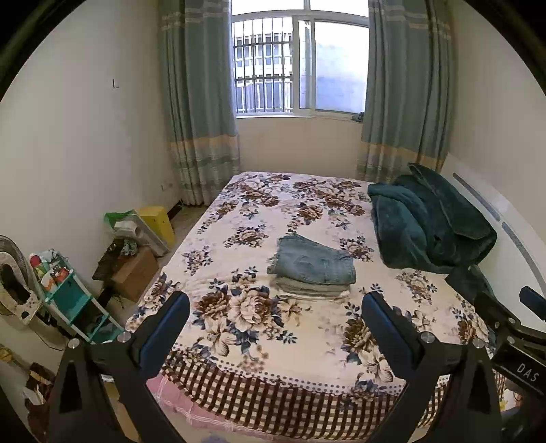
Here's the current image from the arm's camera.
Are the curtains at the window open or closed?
Open, pulled to the sides
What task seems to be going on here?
It looks like clothes or cloths are being folded and stacked on a bed.
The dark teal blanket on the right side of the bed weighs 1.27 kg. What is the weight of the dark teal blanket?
The dark teal blanket weighs 1.27 kg.
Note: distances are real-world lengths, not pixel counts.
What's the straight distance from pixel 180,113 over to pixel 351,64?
5.9 ft
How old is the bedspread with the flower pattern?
I can't tell its age from the photo.
